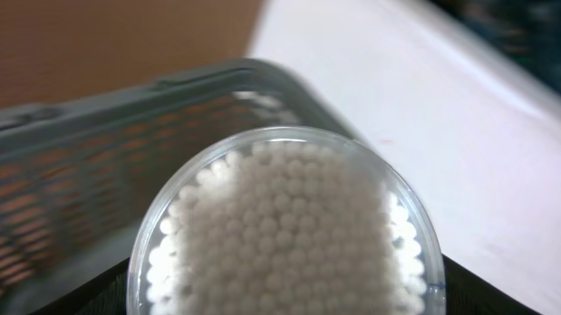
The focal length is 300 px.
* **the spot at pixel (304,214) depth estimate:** 7.8 centimetres
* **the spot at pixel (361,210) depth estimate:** 8.0 centimetres
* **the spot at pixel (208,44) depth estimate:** 54.0 centimetres
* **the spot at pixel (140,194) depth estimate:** 39.6 centimetres
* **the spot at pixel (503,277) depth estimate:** 53.8 centimetres
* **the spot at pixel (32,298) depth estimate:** 35.4 centimetres
